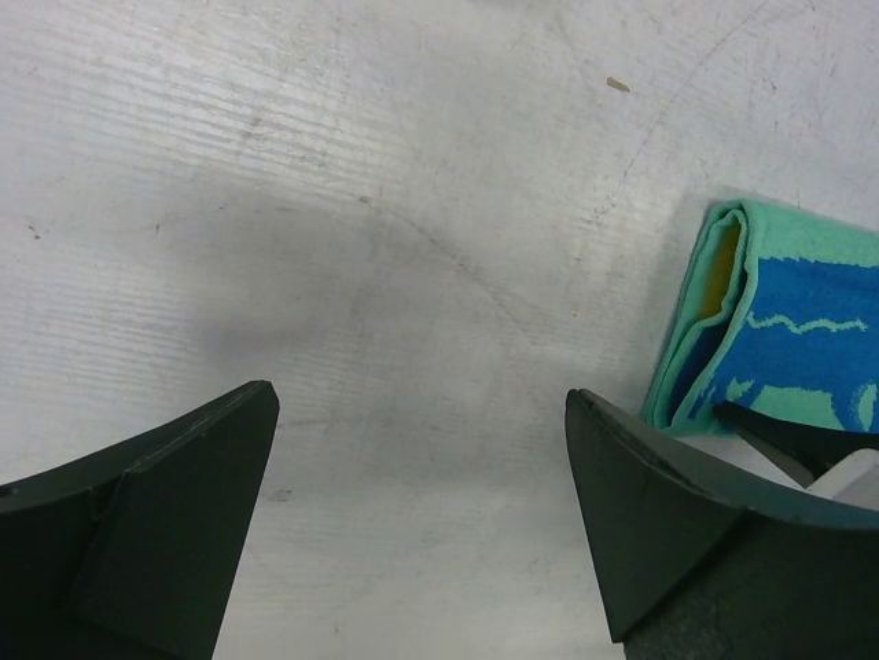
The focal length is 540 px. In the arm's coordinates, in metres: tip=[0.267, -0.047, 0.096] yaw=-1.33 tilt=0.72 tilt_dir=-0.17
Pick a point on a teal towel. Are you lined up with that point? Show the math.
Teal towel: pixel (773, 336)
Where the gripper would land if lowered straight down: (361, 332)
Offset right in the image ≈ 0.212 m
Offset up in the image ≈ -0.013 m
Image right, in the arm's axes = (cos(yaw), sin(yaw)) = (cos(-1.33), sin(-1.33)) = (0.238, -0.971)
Image up, in the arm's axes = (-sin(yaw), cos(yaw)) = (0.971, 0.238)
Move = offset right · image right + offset up · image up = 0.212 · (0.238, -0.971) + (-0.013) · (0.971, 0.238) = (0.038, -0.209) m
Target = tip + move = (0.267, -0.047) + (0.038, -0.209) = (0.305, -0.256) m
Distance to move = √(0.038² + (-0.209)²) = 0.212 m
Lined up (within 0.02 m)? 0.212 ≥ 0.02, so no
